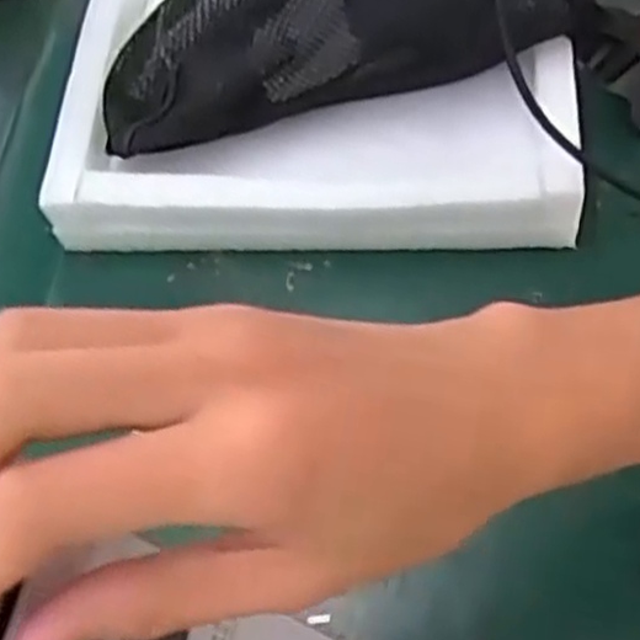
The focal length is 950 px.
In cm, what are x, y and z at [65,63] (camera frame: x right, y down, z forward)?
(-15.6, -15.9, 60.4)

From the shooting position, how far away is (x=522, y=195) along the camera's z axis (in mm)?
472

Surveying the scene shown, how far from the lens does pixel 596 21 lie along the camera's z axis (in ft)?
1.688

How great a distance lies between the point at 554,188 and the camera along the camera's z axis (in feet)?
1.542

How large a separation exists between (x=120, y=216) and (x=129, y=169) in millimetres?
26

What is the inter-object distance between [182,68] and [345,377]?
0.357m

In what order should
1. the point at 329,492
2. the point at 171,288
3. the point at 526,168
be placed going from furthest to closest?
the point at 171,288 > the point at 526,168 > the point at 329,492

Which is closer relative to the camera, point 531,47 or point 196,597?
point 196,597

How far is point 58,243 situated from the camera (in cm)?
55.4

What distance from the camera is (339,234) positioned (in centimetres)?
51.3

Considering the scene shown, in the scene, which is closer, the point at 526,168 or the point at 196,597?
the point at 196,597

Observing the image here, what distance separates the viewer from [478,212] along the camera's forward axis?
1.588 feet

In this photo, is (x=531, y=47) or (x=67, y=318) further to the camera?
(x=531, y=47)

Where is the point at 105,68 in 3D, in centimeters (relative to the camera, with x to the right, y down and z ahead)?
(-12.7, -15.0, 58.1)

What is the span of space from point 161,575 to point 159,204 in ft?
1.006

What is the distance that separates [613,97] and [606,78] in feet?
0.040

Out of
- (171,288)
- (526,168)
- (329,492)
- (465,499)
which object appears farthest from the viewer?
(171,288)

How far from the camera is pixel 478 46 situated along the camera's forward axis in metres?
0.530

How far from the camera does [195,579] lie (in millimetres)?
234

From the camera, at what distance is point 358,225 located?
0.503m

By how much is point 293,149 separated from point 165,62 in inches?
3.93

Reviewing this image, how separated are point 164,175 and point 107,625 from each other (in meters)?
0.321

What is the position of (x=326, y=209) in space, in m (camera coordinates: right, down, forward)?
(0.004, -0.057, 0.494)
